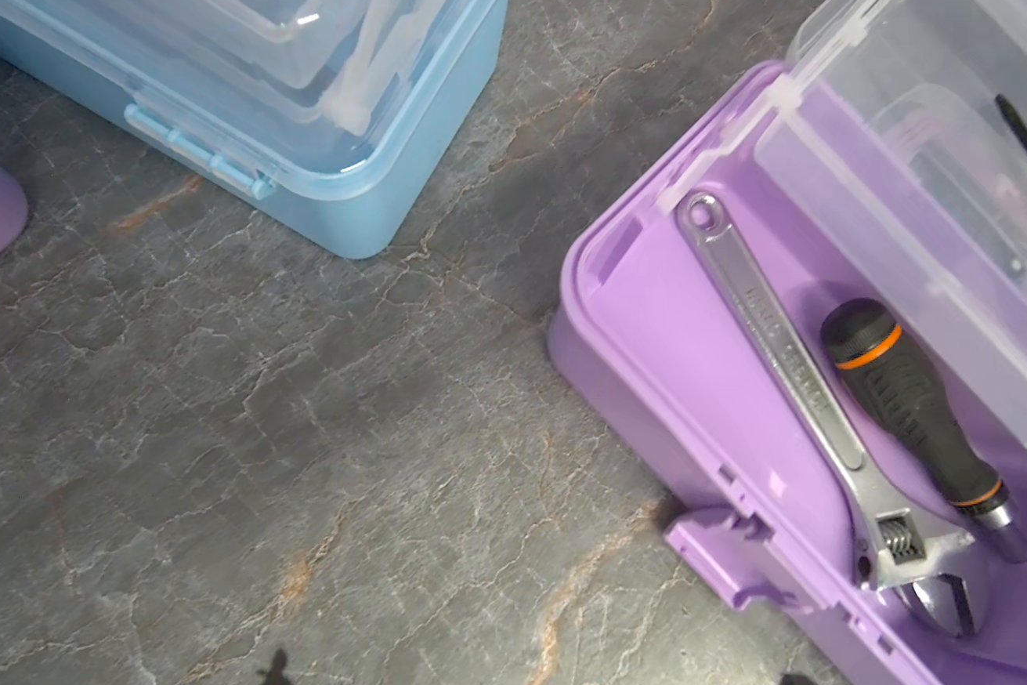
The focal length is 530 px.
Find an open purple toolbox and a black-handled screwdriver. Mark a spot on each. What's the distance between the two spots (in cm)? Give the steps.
Open purple toolbox: at (686, 330), depth ≈ 27.2 cm
Black-handled screwdriver: at (905, 404), depth ≈ 25.3 cm
Difference across the image ≈ 10.6 cm
Depth difference = 27.2 - 25.3 = 1.9 cm
Distance = sqrt(difference across the image^2 + depth difference^2) = sqrt(10.6^2 + 1.9^2) = 10.8 cm
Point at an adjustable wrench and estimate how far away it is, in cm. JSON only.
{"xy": [799, 386], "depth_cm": 26.9}
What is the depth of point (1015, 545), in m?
0.259
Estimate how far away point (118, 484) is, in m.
0.221
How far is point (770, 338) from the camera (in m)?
0.270
